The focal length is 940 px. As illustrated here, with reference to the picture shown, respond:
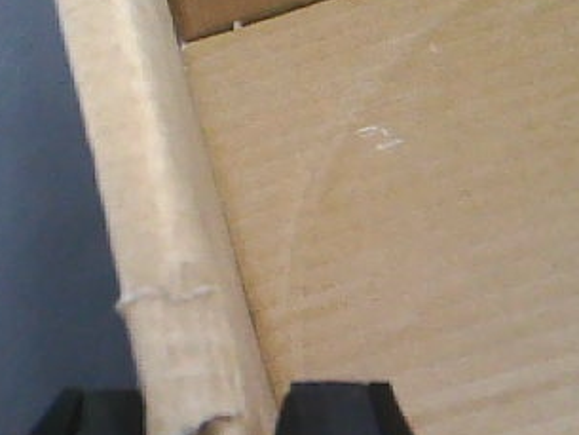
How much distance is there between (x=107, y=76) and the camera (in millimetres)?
125

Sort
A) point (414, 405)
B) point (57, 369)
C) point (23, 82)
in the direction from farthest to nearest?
point (23, 82), point (57, 369), point (414, 405)

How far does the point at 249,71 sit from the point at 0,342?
226 mm

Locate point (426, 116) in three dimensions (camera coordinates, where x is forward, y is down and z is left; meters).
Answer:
(0.321, -0.034, -0.046)

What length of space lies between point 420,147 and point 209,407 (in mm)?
223

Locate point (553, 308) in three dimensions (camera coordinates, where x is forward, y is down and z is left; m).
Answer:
(0.295, 0.027, -0.079)

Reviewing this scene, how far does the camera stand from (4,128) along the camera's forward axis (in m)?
0.554

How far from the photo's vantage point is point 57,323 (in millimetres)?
466

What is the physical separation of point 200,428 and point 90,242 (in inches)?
15.24

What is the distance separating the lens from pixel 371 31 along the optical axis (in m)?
0.335

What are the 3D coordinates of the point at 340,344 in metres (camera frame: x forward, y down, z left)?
(0.288, 0.038, -0.015)

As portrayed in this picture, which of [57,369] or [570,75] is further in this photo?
[57,369]

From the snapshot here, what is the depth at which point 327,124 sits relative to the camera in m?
0.320

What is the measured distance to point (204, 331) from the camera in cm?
10.9

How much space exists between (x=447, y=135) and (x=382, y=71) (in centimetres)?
3.2

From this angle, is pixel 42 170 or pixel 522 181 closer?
pixel 522 181

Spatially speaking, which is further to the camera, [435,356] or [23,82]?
[23,82]

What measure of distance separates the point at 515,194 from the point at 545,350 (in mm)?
51

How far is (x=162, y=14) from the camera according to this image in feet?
0.500

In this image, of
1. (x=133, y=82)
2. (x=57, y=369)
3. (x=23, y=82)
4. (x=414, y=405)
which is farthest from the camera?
(x=23, y=82)

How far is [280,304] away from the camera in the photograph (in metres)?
0.293

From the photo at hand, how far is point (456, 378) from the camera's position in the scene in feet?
0.939

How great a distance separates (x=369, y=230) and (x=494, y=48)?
81 millimetres
